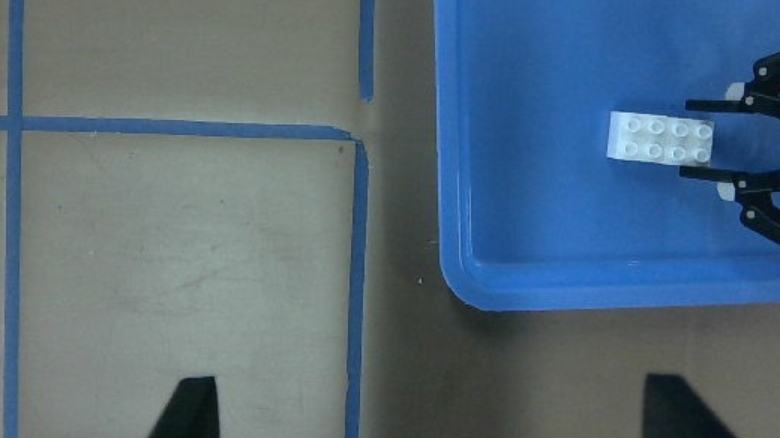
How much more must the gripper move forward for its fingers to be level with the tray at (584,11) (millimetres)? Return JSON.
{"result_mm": 337}
